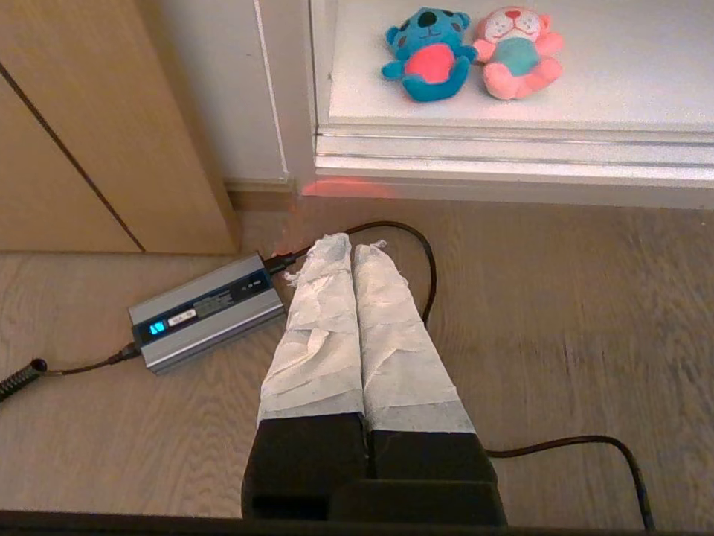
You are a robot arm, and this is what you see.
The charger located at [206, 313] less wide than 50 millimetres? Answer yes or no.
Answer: No
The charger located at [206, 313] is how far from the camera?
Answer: 749 millimetres
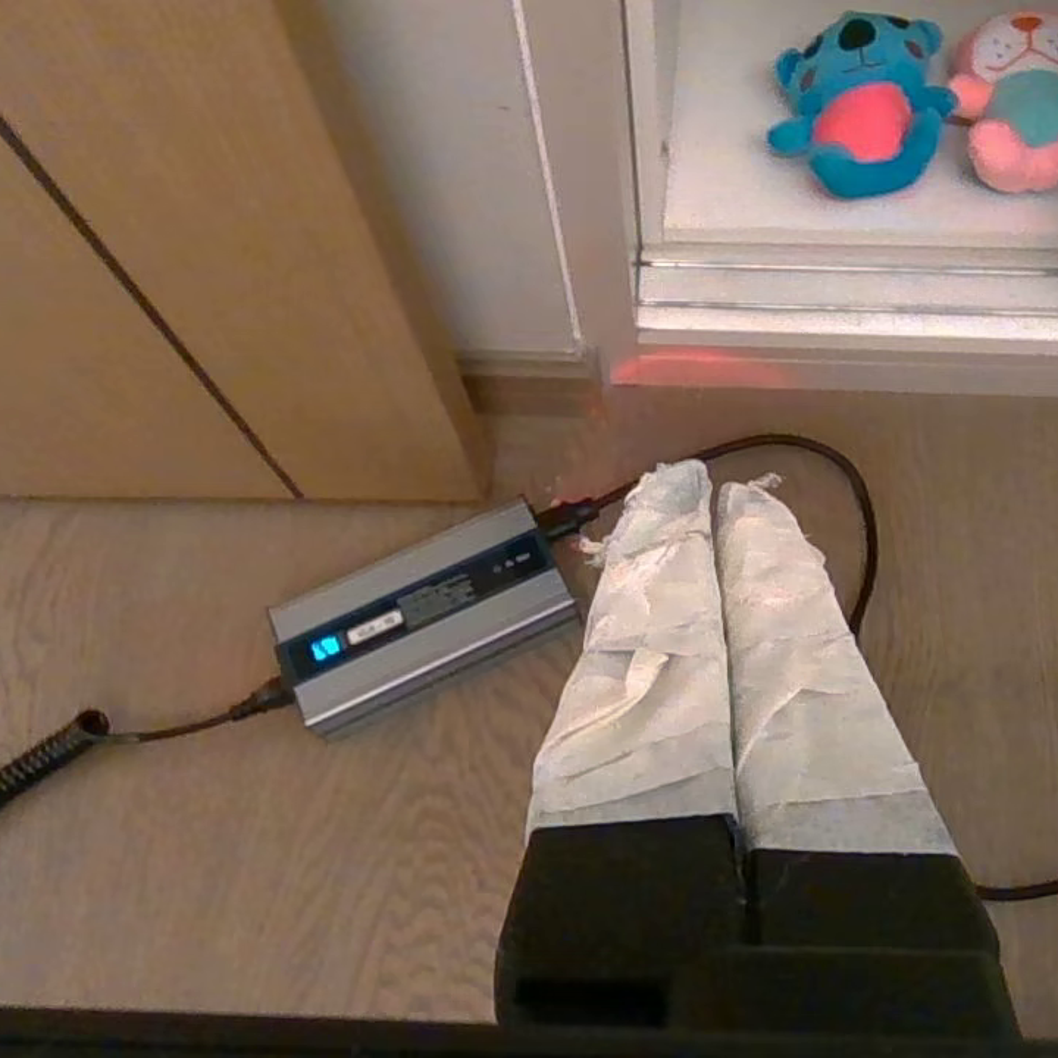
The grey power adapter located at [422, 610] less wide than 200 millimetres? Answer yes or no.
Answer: Yes
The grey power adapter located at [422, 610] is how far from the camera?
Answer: 751 millimetres
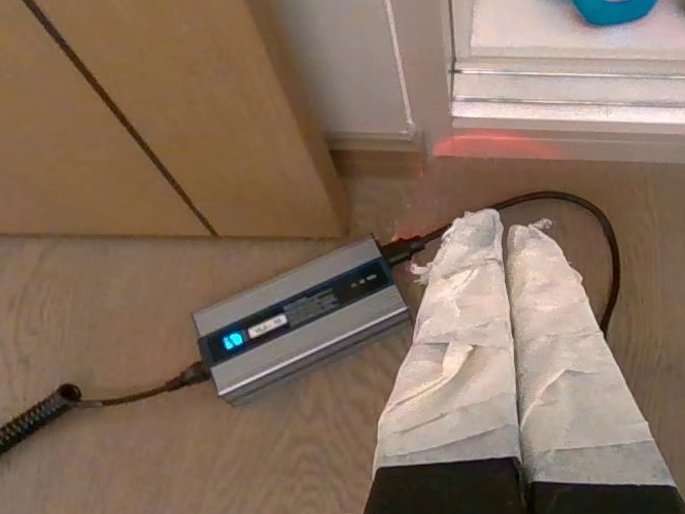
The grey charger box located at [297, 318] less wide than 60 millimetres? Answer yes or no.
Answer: No
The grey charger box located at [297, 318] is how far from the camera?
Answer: 750 millimetres
